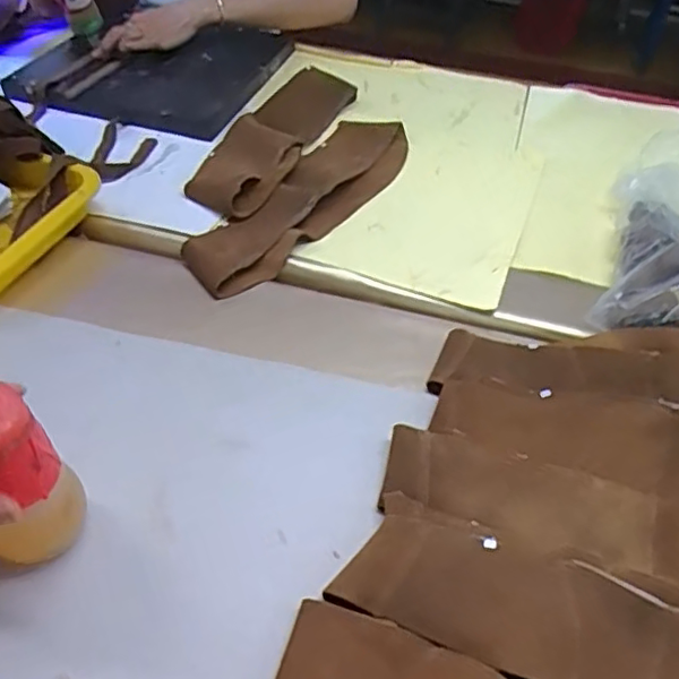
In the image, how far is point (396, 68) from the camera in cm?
99.3

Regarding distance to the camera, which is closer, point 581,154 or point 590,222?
point 590,222

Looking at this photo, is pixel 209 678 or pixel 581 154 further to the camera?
pixel 581 154

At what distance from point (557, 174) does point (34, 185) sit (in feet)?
1.96

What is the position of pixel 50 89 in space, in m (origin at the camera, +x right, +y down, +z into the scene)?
(-0.374, -0.323, 0.866)

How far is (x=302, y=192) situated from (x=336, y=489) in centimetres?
35.2

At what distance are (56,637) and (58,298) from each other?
0.33 m

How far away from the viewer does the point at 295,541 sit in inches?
18.15

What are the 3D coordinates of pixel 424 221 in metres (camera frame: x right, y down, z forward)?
(0.093, -0.129, 0.732)

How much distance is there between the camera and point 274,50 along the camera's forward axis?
92.9 centimetres

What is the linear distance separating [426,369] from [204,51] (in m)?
0.62

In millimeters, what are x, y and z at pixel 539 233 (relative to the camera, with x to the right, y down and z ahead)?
(214, -113, 716)

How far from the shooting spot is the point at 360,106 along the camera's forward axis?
89.6 cm

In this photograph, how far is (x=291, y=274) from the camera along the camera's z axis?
0.67 metres

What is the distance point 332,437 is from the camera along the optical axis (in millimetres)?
520

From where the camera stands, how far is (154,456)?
0.51 metres

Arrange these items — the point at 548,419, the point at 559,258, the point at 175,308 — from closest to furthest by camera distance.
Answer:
1. the point at 548,419
2. the point at 175,308
3. the point at 559,258

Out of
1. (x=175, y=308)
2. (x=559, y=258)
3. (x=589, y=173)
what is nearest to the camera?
(x=175, y=308)

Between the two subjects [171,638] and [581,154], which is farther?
[581,154]

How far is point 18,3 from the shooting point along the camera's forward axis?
2.991 ft

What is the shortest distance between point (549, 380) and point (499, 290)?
142 millimetres

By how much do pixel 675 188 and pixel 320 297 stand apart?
41.3 centimetres

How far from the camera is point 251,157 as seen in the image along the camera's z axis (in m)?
0.75
